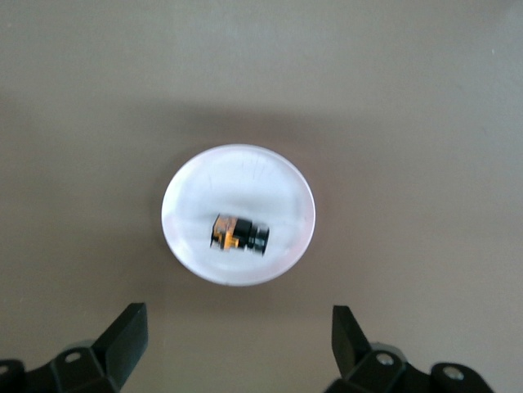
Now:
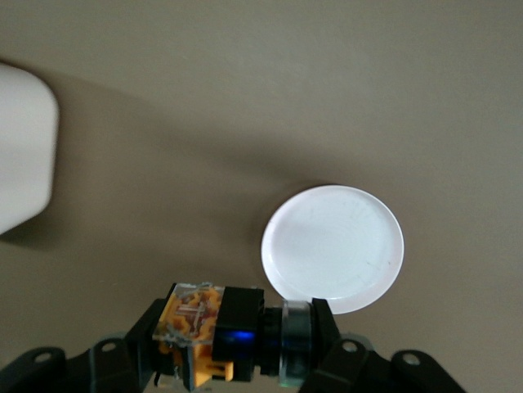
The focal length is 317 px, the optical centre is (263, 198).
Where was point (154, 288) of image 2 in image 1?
[65, 291]
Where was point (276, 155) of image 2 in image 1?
[156, 123]
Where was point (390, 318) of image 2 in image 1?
[319, 274]
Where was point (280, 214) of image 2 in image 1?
[176, 188]
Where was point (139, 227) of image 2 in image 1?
[27, 229]
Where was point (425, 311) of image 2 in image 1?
[352, 261]
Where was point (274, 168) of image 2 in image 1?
[158, 138]
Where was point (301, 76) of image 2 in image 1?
[160, 25]
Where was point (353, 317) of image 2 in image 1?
[281, 280]
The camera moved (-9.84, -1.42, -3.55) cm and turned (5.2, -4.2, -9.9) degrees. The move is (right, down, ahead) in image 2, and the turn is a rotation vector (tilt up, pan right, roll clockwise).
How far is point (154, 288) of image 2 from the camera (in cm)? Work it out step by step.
Match in image 1: (65, 291)
Lens distortion: small
Without the rotation = (65, 291) rotated by (-5.2, 4.2, 9.9) degrees = (76, 285)
Disparity in x = 76 − 154 = -78 px
Pixels from centre = 76 − 263 = -187 px
Depth = (focal length × move right − pixels from centre × move ahead) ÷ disparity = (317 × (-9.84) − (-187) × (-3.55)) ÷ (-78) = (-3119.28 − 663.85) ÷ (-78) = -3783.13 ÷ (-78) = 48.5 cm
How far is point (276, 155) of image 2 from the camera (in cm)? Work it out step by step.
Match in image 1: (156, 123)
Lens distortion: small
Without the rotation = (156, 123) rotated by (-5.2, 4.2, 9.9) degrees = (194, 139)
Disparity in x = 194 − 276 = -82 px
Pixels from centre = 194 − 263 = -69 px
Depth = (focal length × move right − pixels from centre × move ahead) ÷ disparity = (317 × (-9.84) − (-69) × (-3.55)) ÷ (-82) = (-3119.28 − 244.95) ÷ (-82) = -3364.23 ÷ (-82) = 41.0 cm
